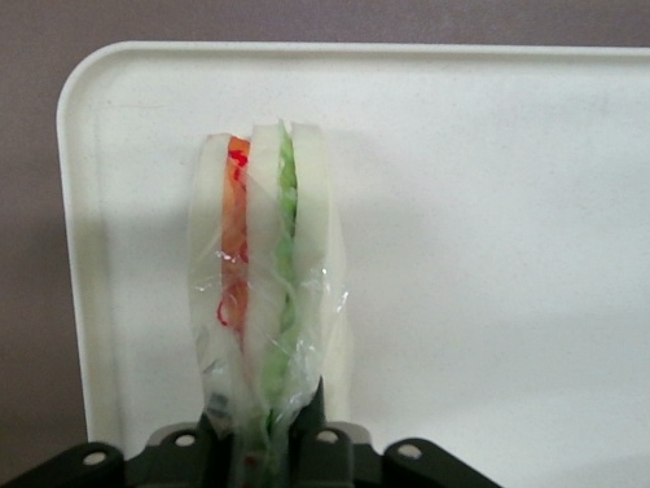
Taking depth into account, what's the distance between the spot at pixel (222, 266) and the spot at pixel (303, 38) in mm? around 119 millimetres
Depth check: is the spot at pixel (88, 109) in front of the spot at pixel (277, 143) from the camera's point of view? nope
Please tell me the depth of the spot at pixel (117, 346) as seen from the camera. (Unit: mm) around 236 millimetres
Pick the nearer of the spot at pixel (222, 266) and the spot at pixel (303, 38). the spot at pixel (222, 266)
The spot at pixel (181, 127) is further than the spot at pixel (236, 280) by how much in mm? around 78 millimetres
